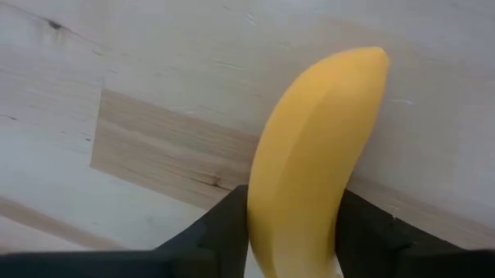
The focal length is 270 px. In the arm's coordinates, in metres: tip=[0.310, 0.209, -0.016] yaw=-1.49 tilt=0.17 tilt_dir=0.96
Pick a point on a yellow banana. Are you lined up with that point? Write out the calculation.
Yellow banana: at (315, 164)
Spot straight below the gripper: (287, 193)
Error right in the image ≈ 0.010 m
Error up in the image ≈ 0.020 m
Image right, in the arm's axes = (cos(yaw), sin(yaw)) = (cos(-1.49), sin(-1.49)) = (0.081, -0.997)
Image up, in the arm's axes = (-sin(yaw), cos(yaw)) = (0.997, 0.081)
Move = error right * image right + error up * image up = 0.010 * (0.081, -0.997) + 0.020 * (0.997, 0.081) = (0.021, -0.008) m
Target = tip + move = (0.310, 0.209) + (0.021, -0.008) = (0.331, 0.201) m
Distance to move = sqrt(0.021^2 + (-0.008)^2) = 0.022 m
Lined up (within 0.02 m)? 0.022 >= 0.02, so no
